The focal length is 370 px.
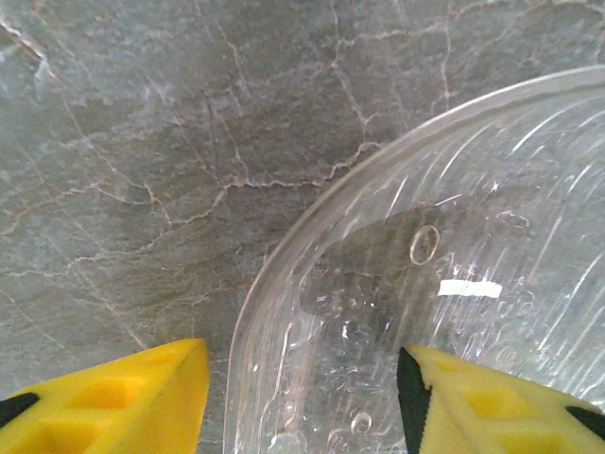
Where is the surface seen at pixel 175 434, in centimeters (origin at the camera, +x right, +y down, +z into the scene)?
(-2.3, 3.9, 7.0)

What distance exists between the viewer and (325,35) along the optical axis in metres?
0.062

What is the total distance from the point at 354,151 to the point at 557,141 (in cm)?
4.0

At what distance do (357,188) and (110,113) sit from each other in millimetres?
48

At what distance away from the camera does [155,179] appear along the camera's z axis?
72 millimetres

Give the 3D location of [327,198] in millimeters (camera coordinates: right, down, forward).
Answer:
(6, -6, 76)

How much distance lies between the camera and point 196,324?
9.0cm

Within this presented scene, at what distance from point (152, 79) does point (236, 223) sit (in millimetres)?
31

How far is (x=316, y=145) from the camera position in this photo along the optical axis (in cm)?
7.1

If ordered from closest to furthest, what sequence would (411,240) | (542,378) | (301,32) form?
1. (301,32)
2. (411,240)
3. (542,378)

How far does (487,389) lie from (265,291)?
0.049 meters

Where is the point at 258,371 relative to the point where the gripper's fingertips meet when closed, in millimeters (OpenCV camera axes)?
(-12, 4, 6)

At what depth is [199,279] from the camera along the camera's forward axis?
0.276ft

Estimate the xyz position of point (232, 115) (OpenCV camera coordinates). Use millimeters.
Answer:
(-12, -20, 67)

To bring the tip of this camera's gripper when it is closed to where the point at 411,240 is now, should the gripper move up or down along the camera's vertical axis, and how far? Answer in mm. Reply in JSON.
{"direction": "up", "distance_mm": 32}

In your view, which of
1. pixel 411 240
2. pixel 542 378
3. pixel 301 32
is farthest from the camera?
pixel 542 378

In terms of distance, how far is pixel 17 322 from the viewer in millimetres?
87

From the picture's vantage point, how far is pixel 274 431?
0.113 metres

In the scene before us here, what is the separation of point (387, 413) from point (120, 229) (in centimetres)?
9.1

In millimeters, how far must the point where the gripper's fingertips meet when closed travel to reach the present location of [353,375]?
18

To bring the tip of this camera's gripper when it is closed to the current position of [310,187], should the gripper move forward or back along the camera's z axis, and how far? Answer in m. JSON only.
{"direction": "back", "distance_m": 0.019}

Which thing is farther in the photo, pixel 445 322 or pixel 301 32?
pixel 445 322

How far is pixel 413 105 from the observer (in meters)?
0.068

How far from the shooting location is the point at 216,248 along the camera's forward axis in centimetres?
8.0

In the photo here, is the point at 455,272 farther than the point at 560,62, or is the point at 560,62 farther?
the point at 455,272

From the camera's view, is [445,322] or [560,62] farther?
[445,322]
